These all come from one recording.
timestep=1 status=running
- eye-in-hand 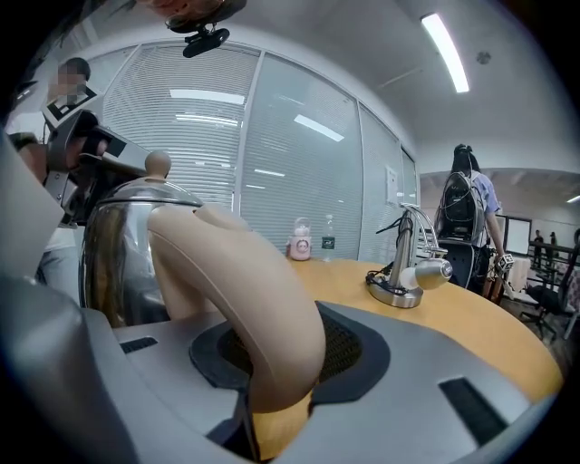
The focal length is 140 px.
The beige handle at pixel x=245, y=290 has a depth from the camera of 2.2 inches.
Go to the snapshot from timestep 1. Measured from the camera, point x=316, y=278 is 17.1 inches away.
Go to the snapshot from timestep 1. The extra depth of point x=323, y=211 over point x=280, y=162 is 7.3 inches.
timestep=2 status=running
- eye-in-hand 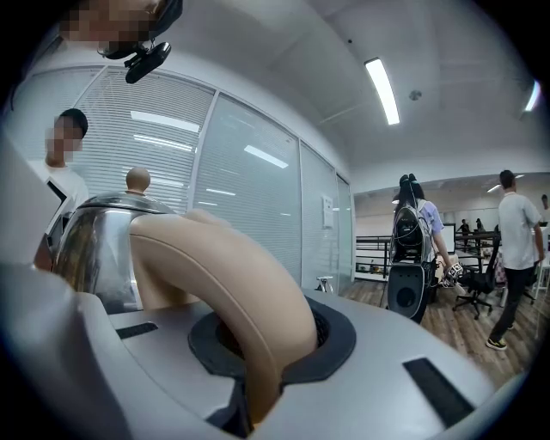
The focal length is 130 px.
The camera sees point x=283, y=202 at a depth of 48.0 inches.
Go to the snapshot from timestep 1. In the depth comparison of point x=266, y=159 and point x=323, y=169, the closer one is point x=266, y=159.
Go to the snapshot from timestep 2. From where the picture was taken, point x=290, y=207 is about 50.7 inches away.
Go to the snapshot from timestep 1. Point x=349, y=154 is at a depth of 41.2 inches.
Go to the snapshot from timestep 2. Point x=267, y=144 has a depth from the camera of 44.6 inches.
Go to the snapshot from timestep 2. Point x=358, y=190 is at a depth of 104.8 inches.
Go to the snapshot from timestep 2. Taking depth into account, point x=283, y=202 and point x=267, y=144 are 22.7 inches apart.
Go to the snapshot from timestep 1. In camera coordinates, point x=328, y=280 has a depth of 16.6 inches.
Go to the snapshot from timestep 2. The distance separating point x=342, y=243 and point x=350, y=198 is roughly 45.9 inches.
